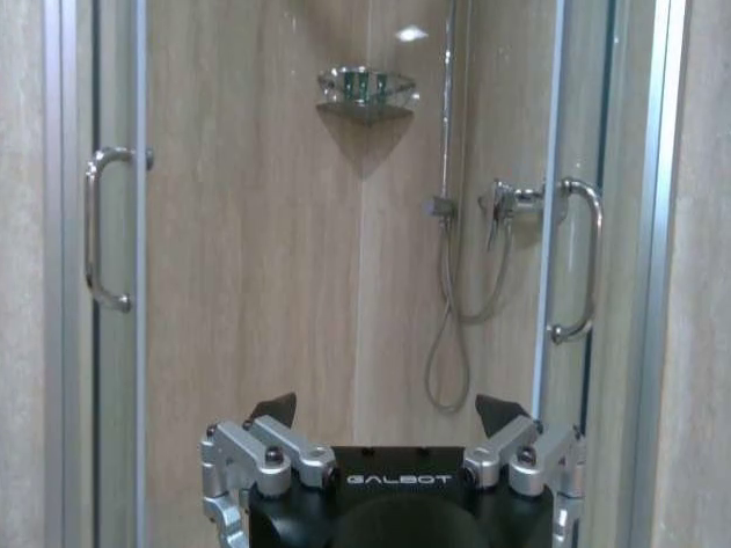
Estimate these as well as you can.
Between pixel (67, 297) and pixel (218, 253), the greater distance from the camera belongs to pixel (218, 253).
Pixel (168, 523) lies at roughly 88.6 cm from the camera.
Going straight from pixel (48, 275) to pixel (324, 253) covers 65.3 cm.
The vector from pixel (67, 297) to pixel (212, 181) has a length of 35.5 cm.
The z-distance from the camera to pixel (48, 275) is 70.1 cm.
